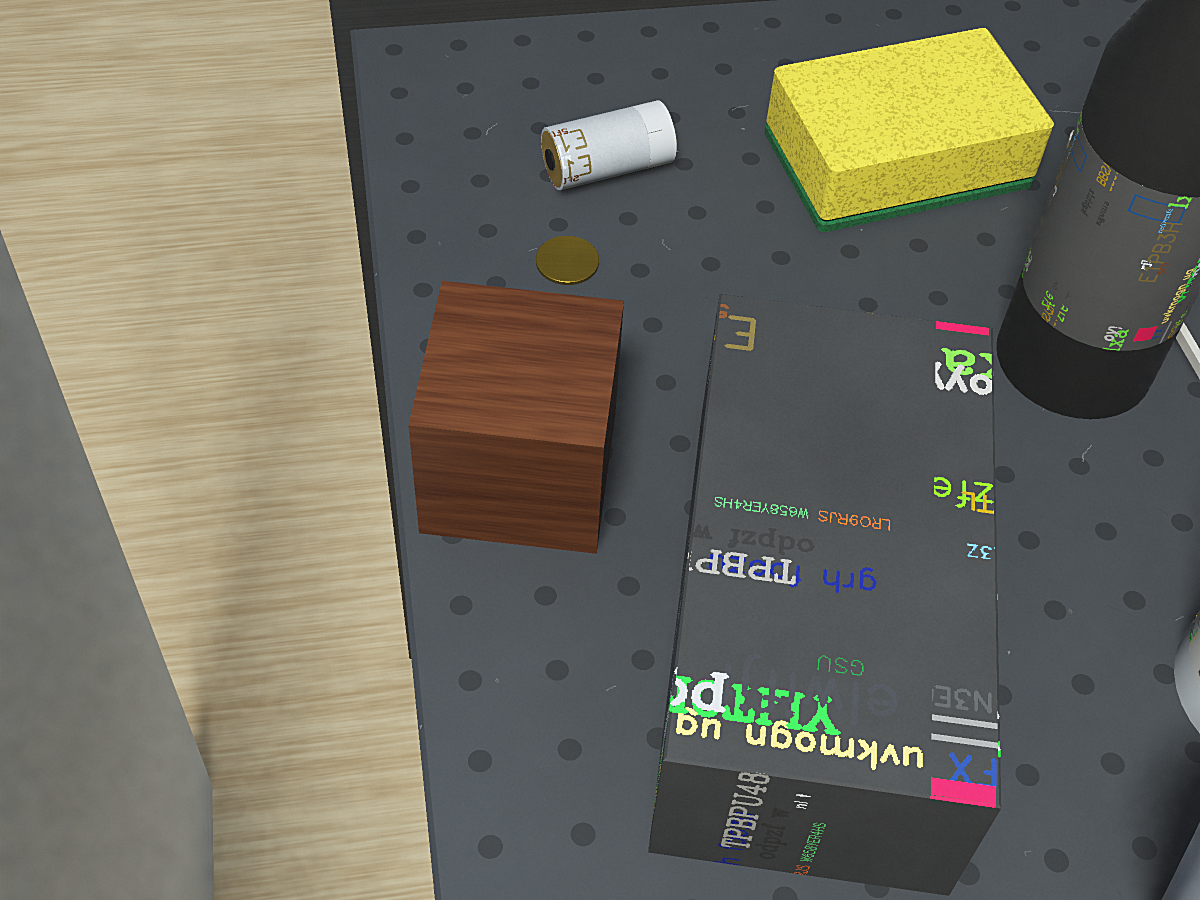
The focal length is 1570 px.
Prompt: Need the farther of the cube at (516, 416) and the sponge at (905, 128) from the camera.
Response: sponge

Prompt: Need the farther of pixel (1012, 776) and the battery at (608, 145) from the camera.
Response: battery at (608, 145)

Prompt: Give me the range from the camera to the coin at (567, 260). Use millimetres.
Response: 622

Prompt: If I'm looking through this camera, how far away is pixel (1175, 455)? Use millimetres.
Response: 579

